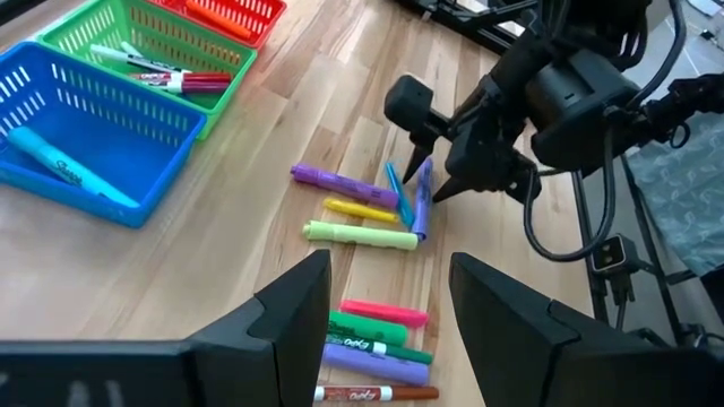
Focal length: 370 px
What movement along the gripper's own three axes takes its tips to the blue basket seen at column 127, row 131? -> 0.24 metres left / 0.00 metres up / 0.25 metres forward
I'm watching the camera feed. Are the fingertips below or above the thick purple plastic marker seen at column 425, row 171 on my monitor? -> below
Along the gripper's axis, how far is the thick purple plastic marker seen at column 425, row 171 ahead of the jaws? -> about 0.35 metres
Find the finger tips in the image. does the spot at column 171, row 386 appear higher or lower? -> lower
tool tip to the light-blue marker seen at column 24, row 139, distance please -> about 0.35 metres
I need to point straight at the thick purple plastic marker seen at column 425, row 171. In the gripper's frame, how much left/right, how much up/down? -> 0.07 metres right / 0.06 metres down
